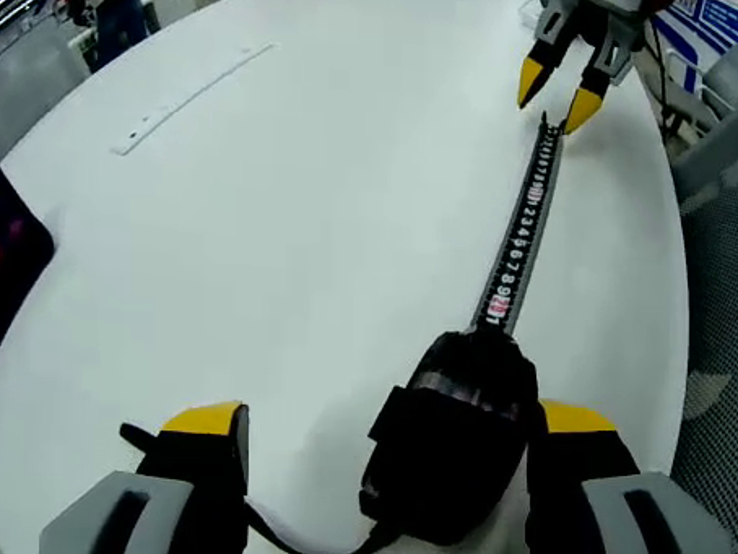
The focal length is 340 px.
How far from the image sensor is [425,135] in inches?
11.46

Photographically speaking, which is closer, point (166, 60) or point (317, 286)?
point (317, 286)

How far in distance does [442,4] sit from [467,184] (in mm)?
601

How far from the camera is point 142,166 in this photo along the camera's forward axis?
12.05 inches

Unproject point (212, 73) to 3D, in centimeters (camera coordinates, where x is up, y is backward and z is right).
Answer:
(29.6, -41.3, -24.4)

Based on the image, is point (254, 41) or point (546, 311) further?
point (254, 41)

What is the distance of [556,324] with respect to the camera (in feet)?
0.628

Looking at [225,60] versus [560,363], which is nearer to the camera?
[560,363]

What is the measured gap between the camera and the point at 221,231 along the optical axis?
24.6 centimetres

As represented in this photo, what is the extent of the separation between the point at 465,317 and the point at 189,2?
4.093m

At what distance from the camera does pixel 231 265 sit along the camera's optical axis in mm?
229

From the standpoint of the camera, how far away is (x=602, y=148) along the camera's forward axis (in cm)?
27.7

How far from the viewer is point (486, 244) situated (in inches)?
8.89

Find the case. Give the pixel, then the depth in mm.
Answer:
(455, 429), 87 mm

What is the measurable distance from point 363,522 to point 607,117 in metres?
0.458

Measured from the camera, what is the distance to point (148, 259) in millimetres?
237

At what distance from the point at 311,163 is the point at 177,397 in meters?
0.210

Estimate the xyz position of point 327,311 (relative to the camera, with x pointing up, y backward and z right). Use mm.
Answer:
(-21, -207, -25)
